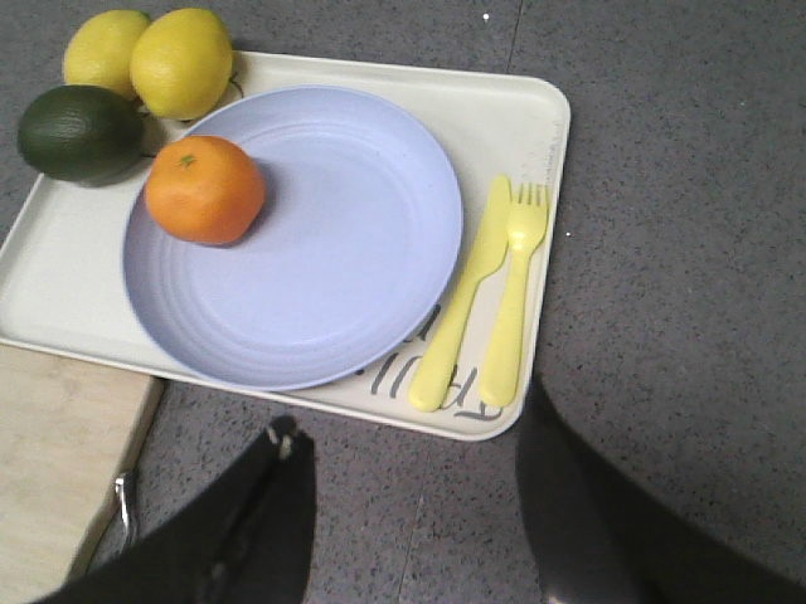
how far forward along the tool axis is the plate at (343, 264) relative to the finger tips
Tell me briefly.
297 millimeters from the fingertips.
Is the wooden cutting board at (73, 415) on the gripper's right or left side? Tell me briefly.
Looks like left.
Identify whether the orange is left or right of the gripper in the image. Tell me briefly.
Left for the orange.
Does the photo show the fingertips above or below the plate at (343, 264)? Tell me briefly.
The fingertips appear below the plate at (343, 264) in the photo.
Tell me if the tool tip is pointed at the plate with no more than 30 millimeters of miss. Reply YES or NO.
NO
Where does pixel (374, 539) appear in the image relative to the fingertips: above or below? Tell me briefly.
In the image, pixel (374, 539) is below the fingertips.
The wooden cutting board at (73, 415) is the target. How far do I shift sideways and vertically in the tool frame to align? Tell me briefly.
You'd move 204 millimeters to the left and 137 millimeters down.
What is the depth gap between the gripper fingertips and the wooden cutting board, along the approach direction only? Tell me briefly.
Approximately 232 millimeters.
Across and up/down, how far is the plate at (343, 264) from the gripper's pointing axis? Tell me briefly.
Shift 43 millimeters to the left and 61 millimeters down.
